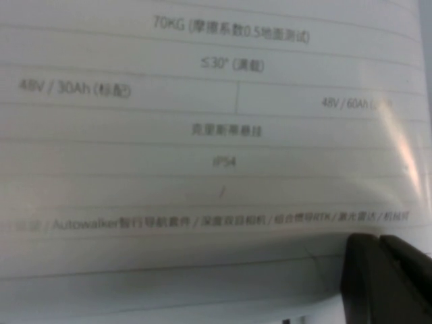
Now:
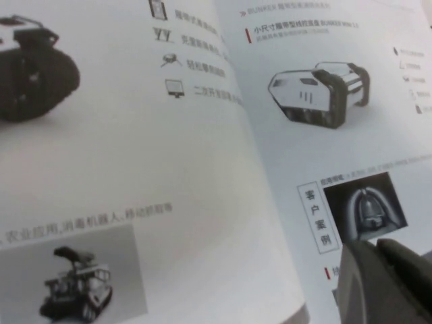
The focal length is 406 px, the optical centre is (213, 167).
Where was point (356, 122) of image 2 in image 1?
out of view
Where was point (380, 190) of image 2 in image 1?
out of view
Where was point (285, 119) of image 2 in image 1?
out of view
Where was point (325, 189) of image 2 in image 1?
out of view
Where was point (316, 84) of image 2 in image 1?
out of view
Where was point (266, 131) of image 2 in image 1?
out of view
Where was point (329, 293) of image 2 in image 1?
out of view
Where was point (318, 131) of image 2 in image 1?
out of view
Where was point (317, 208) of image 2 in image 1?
out of view
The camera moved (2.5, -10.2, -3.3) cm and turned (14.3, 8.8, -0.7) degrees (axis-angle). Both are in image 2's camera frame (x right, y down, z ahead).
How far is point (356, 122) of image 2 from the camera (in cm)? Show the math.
Match in image 1: out of view, so can't triangulate
Depth: about 24.1 cm
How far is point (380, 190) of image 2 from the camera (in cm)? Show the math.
Match in image 1: out of view, so can't triangulate
Depth: about 23.0 cm
